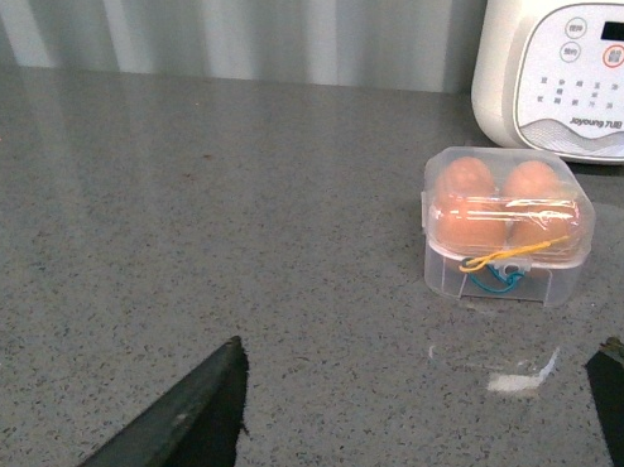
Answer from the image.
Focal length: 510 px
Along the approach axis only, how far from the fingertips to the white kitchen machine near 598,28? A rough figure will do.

About 38 cm, forward only.

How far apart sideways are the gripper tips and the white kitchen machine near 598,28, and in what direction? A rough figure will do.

For the white kitchen machine near 598,28: 18 cm to the right.

